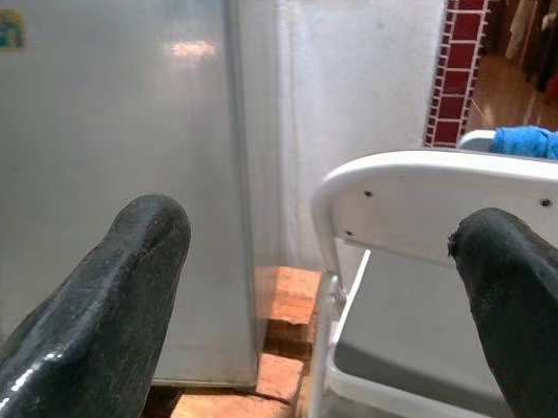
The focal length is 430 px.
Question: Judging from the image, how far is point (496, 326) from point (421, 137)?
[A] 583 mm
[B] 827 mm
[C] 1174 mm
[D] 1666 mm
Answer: B

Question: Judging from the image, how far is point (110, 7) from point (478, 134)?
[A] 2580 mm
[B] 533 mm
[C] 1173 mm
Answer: B

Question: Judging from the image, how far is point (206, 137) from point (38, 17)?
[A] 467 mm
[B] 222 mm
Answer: B

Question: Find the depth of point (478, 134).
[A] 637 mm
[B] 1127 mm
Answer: A

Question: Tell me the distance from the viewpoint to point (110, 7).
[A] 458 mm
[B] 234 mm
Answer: A

